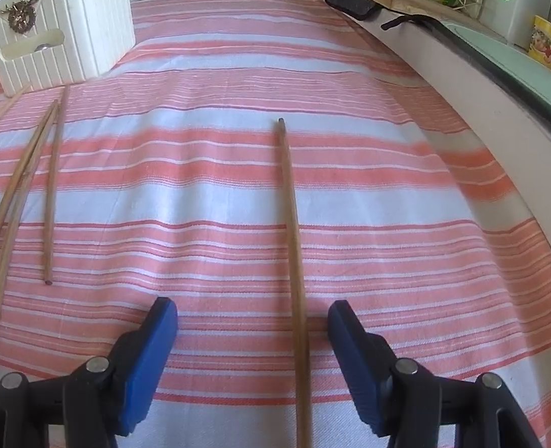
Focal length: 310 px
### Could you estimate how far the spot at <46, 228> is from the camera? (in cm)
13.5 cm

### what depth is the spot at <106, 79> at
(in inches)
9.8 in

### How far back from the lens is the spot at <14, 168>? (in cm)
16.5 cm

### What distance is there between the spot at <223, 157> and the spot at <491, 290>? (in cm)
16.7 cm

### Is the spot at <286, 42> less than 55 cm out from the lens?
yep

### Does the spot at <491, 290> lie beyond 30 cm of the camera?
nope

